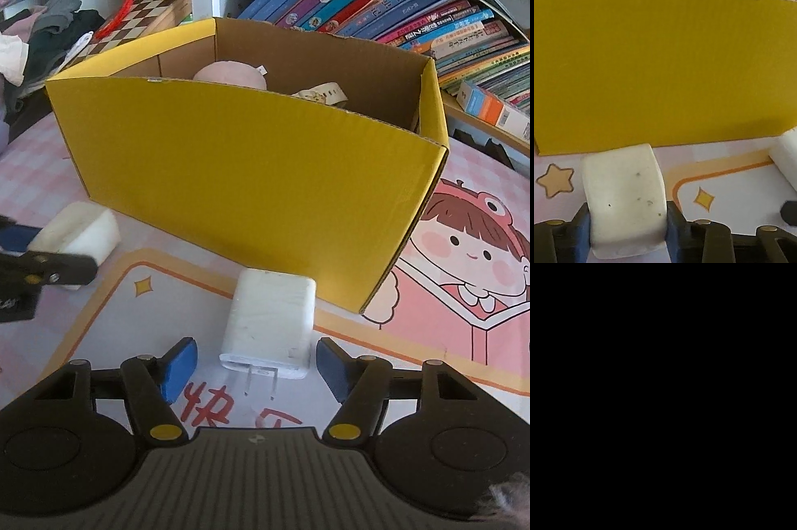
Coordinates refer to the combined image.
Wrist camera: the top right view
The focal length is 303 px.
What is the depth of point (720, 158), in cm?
20.7
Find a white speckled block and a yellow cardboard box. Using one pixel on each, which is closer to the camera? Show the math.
White speckled block: pixel (625, 199), depth ≈ 13.3 cm
Yellow cardboard box: pixel (682, 67), depth ≈ 15.7 cm
Depths: 13.3 < 15.7
Answer: white speckled block
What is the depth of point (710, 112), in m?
0.189
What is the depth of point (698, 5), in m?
0.127
